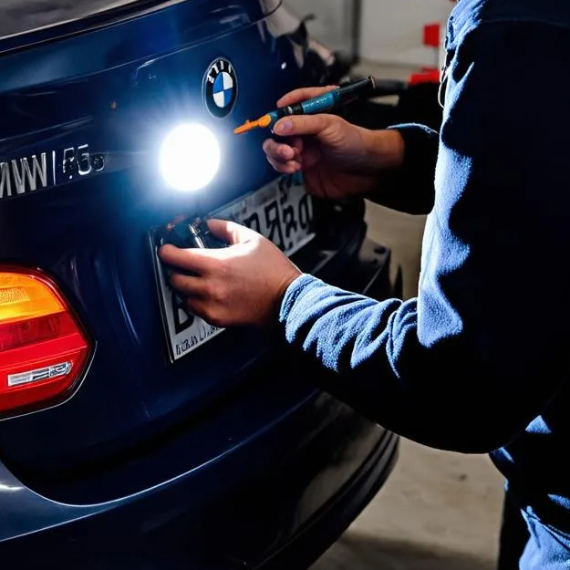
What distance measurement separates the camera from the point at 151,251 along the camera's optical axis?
1.41m

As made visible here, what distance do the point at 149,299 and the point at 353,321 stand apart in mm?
340

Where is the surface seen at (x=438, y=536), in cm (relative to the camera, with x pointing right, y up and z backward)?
(33, -54, -242)

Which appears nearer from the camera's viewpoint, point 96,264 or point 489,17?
point 489,17

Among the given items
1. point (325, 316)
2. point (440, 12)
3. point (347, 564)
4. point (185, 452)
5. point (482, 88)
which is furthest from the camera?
point (440, 12)

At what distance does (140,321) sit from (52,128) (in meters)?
0.27

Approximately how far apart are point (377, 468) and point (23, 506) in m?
0.73

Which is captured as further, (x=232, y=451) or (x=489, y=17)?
(x=232, y=451)

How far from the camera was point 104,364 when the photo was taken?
136 centimetres

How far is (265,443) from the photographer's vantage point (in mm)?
1523

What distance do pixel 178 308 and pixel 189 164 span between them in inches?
7.5

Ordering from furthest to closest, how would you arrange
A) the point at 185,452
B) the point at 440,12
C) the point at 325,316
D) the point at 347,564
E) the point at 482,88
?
the point at 440,12 > the point at 347,564 > the point at 185,452 > the point at 325,316 > the point at 482,88

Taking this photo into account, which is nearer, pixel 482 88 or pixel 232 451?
pixel 482 88

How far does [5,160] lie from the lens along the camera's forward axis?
1236 mm

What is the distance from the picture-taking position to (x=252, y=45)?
1.60 meters

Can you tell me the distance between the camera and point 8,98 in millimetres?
1255

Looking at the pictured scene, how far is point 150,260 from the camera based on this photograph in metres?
1.41

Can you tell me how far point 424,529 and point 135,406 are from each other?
1.22 meters

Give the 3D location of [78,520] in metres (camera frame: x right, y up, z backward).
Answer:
(-0.24, -0.27, -1.28)

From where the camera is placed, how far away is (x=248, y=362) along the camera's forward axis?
5.22 ft

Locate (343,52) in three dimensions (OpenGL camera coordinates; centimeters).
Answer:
(33, 132, -633)

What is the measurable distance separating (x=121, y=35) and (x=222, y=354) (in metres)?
0.45

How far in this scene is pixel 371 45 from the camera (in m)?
6.27
